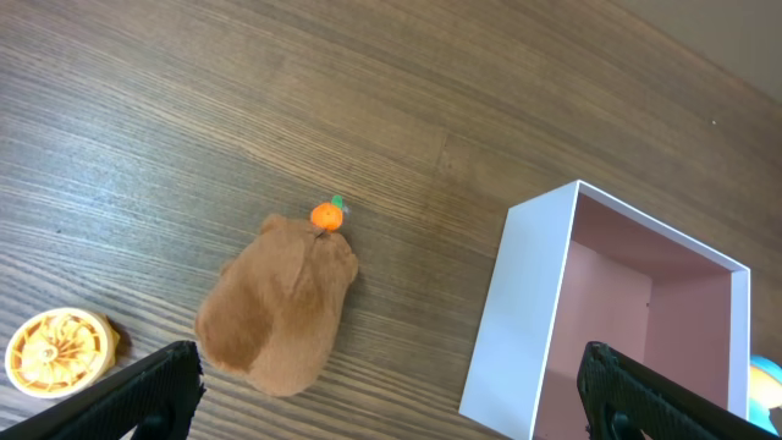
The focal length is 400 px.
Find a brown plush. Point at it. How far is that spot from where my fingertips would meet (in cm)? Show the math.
Where the fingertips would meet: at (388, 361), depth ~ 9.5 cm
Brown plush: at (266, 319), depth ~ 21.9 cm
Forward = object depth - fingertip depth = 21.9 - 9.5 = 12.4 cm
Right of the fingertips ~ -6.8 cm
Down from the fingertips ~ 2.1 cm
Distance = sqrt(forward**2 + right**2 + down**2) = sqrt(12.4**2 + (-6.8)**2 + 2.1**2) = 14.3 cm
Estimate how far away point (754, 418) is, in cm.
38.0
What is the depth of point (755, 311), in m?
0.46
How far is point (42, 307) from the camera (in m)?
0.25
